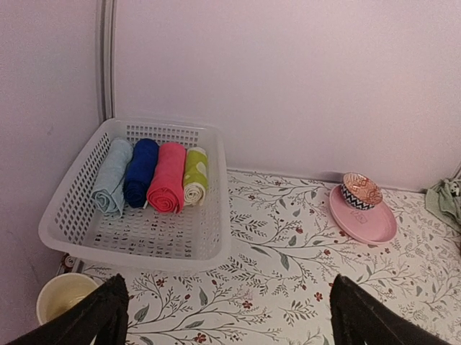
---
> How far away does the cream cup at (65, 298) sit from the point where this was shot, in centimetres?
~25.0 cm.
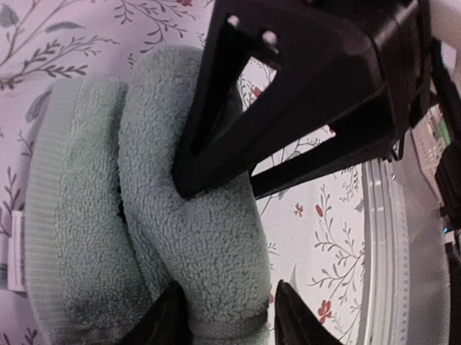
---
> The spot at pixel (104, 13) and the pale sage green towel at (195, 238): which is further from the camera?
The spot at pixel (104, 13).
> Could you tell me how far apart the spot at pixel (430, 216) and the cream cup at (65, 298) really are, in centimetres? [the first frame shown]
~92.9 cm.
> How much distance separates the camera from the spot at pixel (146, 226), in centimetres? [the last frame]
~8.7 cm.
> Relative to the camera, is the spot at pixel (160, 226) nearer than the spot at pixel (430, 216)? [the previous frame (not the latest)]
Yes.
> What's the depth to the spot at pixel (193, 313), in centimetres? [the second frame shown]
~8.1 cm.
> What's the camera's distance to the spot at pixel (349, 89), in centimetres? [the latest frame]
~5.2 cm.
